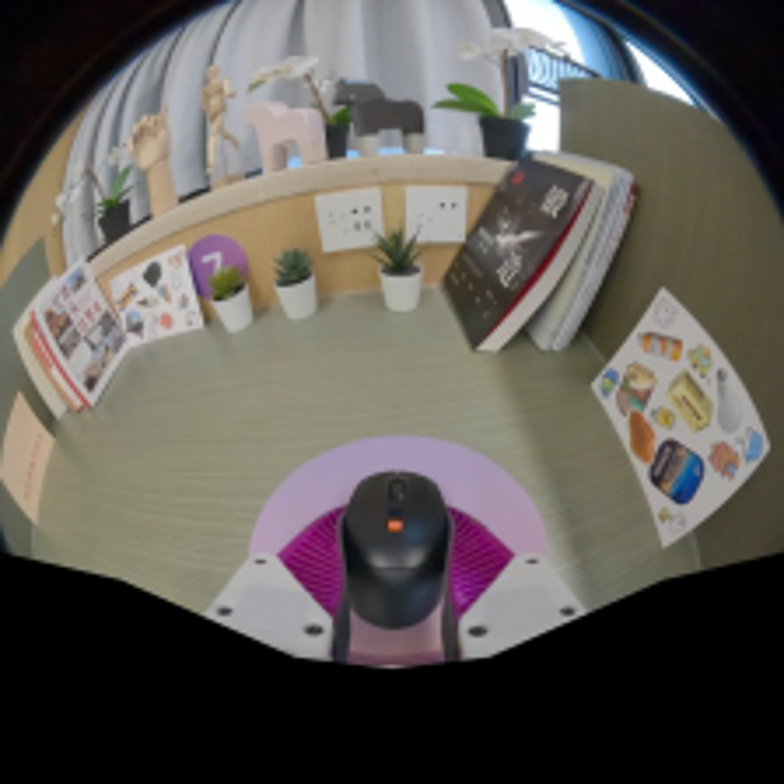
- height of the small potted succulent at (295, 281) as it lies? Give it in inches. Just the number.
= 3.8
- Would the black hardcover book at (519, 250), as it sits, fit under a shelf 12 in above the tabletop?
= Yes.
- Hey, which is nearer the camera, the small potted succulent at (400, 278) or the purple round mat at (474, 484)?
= purple round mat
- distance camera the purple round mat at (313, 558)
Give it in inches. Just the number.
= 3.9
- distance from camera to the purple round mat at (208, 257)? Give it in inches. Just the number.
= 14.9
